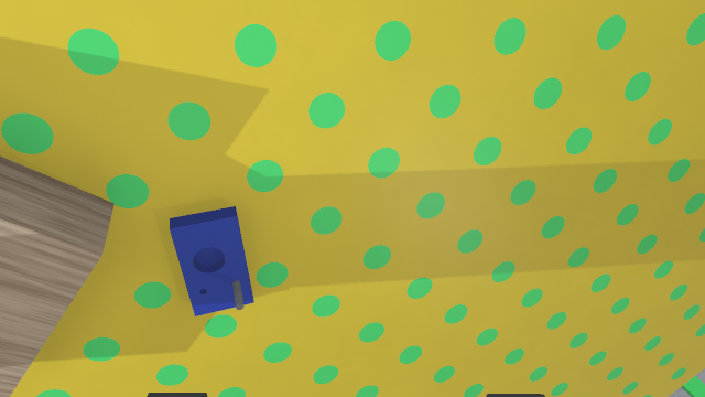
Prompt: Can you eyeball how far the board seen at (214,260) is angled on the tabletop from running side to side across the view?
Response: 88°

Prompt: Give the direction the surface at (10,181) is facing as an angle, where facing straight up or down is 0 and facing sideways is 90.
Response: 90°

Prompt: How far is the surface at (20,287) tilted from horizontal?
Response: 0°

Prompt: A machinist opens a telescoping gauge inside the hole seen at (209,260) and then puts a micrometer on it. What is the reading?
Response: 2 centimeters

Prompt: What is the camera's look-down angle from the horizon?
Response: 55°

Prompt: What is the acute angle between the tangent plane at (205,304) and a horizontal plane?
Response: 0°

